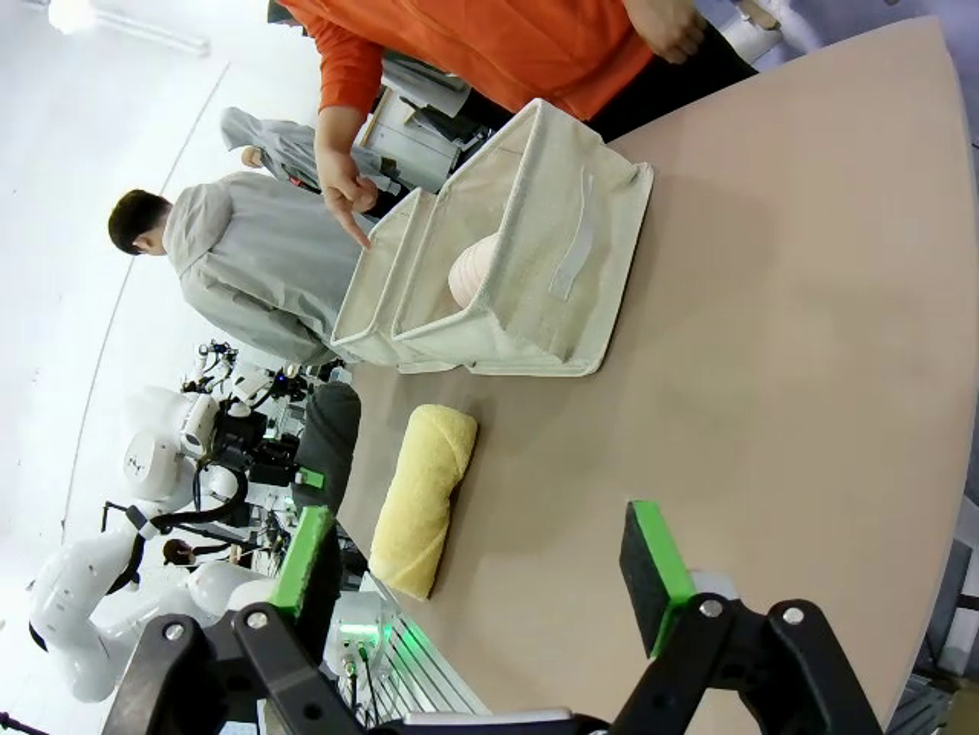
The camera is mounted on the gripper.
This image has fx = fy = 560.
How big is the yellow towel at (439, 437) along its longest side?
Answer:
roughly 0.212 m
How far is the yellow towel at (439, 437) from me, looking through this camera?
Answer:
roughly 0.607 m
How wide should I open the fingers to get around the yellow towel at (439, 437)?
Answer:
roughly 0.071 m
